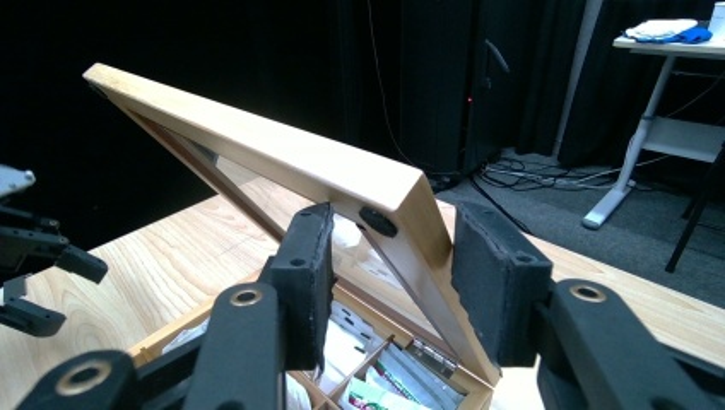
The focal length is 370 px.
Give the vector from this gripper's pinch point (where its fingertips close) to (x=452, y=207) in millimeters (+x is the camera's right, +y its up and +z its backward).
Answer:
(131, 2, -463)

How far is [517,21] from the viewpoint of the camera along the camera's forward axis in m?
1.679

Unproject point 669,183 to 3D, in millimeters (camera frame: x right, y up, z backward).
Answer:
(1526, 104, -1830)

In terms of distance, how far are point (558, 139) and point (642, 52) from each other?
855 millimetres

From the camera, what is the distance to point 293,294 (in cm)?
7.1

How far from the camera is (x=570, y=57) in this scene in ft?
5.944

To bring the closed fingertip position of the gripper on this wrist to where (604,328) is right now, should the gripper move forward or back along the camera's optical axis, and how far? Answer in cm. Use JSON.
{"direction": "back", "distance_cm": 5.4}

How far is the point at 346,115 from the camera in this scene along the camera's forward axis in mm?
1533

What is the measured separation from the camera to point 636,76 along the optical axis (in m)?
1.734

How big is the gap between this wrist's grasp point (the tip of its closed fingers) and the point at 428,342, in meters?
0.194

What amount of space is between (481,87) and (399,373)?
1597 mm

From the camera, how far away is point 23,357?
14.61 inches

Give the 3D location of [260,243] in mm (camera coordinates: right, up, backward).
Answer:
(-139, -53, -510)

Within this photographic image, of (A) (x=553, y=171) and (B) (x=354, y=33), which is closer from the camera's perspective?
(B) (x=354, y=33)

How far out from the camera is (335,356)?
0.287m

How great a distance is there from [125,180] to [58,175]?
0.474 feet

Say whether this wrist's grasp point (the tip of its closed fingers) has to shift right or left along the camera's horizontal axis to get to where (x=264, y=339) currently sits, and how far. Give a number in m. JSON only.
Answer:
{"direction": "left", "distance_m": 0.024}

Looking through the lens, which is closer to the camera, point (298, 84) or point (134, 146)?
point (134, 146)

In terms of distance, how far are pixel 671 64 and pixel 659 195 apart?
2.114 feet

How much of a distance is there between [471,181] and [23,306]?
72.91 inches

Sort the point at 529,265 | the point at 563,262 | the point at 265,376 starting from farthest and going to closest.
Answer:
the point at 563,262
the point at 529,265
the point at 265,376

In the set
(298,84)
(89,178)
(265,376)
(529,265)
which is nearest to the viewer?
(265,376)

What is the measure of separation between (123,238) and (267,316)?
1.892ft

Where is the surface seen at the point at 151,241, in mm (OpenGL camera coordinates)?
(-299, -53, -525)

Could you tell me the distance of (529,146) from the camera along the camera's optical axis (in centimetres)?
212.6

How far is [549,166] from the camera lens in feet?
6.657
